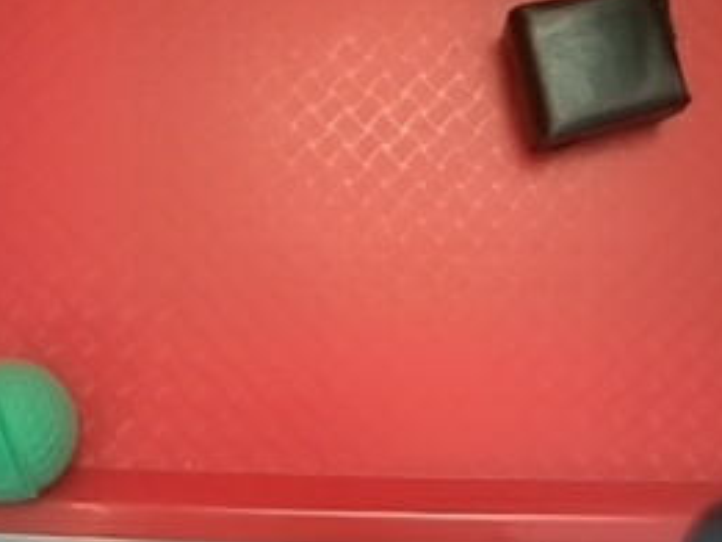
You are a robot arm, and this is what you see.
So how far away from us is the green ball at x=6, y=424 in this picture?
0.246 m.
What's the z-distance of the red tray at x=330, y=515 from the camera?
0.263 m.
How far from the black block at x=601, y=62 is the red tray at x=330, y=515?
0.157 m.
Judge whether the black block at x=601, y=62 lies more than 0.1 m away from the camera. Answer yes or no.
Yes.
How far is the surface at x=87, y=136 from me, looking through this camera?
0.287 m.
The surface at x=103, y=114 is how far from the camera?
0.288 m.
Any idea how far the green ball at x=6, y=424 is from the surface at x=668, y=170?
0.216 m.
